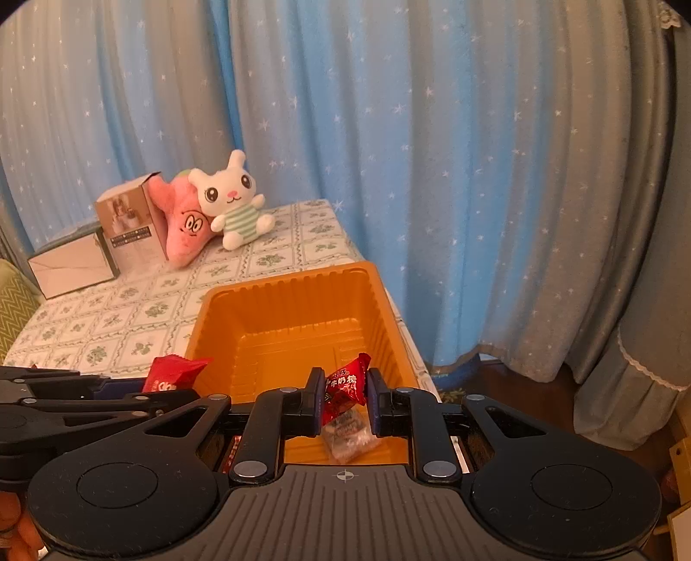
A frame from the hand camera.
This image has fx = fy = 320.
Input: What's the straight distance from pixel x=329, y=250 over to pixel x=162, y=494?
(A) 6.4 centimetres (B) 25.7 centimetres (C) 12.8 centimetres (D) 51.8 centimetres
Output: (D)
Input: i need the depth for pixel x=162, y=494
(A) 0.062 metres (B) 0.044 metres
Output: (B)
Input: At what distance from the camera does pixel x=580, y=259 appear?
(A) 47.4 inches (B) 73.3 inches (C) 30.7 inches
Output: (C)
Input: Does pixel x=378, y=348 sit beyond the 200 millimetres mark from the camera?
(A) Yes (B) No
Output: (A)
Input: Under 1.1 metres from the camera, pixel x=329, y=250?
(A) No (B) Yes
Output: (B)
